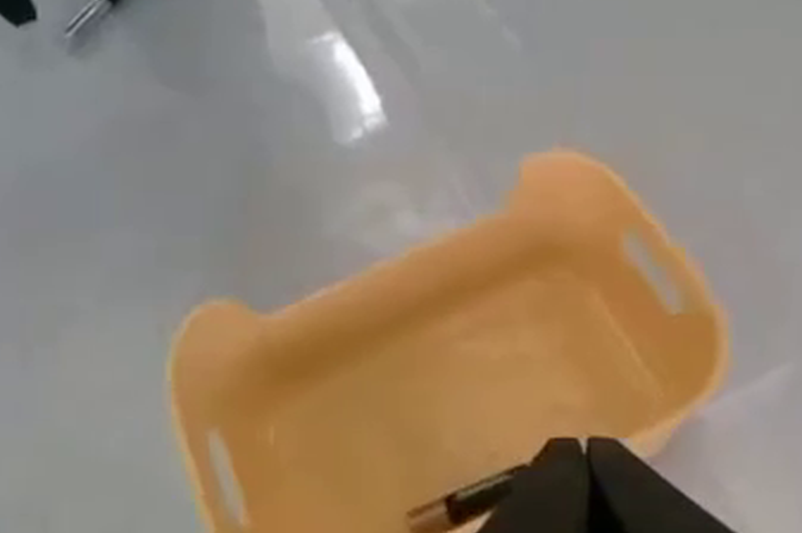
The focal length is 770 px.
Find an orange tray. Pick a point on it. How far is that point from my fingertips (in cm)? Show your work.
Where the fingertips would meet: at (585, 483), depth ≈ 10.9 cm
Orange tray: at (531, 331), depth ≈ 28.7 cm
Forward = object depth - fingertip depth = 28.7 - 10.9 = 17.8 cm
Right of the fingertips ≈ -0.3 cm
Down from the fingertips ≈ -2.6 cm
Distance = √(forward² + right² + down²) = √(17.8² + (-0.3)² + (-2.6)²) = 18.0 cm
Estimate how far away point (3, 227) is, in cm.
34.3
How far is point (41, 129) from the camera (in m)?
0.369
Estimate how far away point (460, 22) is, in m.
0.376
